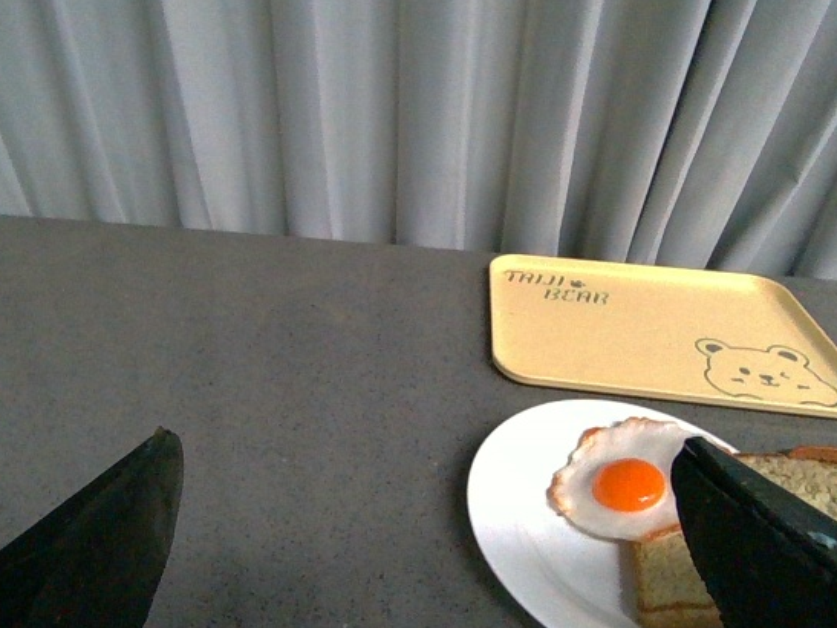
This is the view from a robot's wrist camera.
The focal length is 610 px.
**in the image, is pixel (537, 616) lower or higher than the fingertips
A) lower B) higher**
A)

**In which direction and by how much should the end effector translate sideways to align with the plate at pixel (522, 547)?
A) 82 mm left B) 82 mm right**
B)

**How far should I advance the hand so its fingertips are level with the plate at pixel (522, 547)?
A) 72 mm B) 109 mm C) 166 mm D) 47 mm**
C)

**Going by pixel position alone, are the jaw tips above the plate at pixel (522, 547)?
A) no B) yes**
B)

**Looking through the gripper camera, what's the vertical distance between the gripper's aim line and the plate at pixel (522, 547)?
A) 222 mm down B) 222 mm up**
A)

